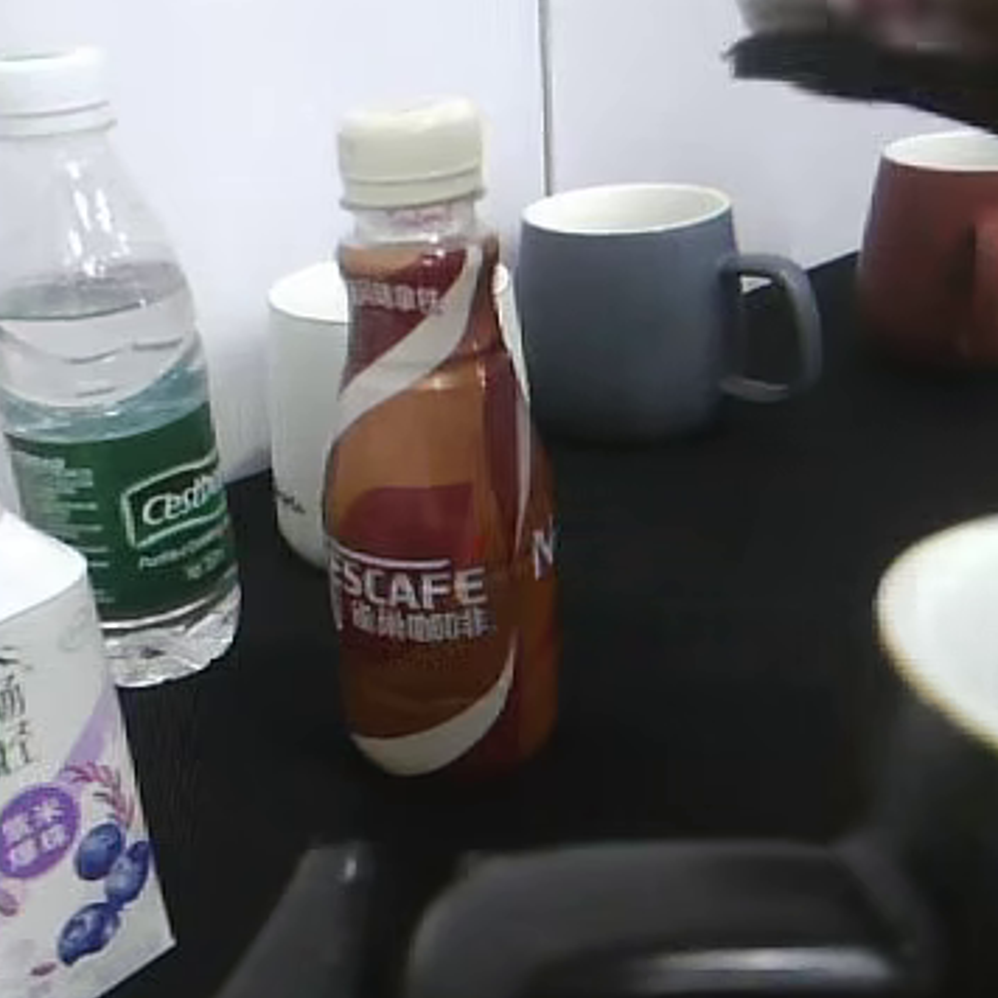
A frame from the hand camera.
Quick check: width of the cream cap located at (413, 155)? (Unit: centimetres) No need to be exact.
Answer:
2 cm
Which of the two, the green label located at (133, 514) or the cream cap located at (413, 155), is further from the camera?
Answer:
the green label
